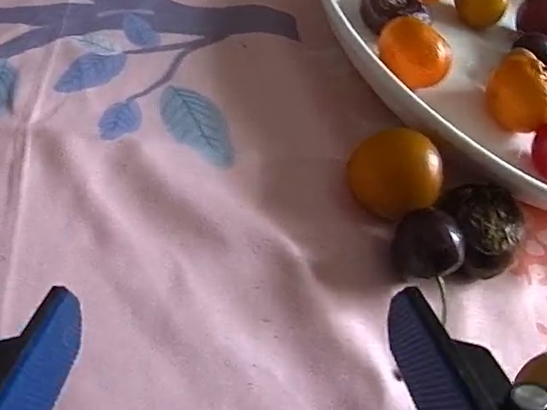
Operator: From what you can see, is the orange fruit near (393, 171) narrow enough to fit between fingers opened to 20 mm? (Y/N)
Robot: N.
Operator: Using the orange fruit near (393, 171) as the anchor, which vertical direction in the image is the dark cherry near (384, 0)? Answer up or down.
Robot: Up.
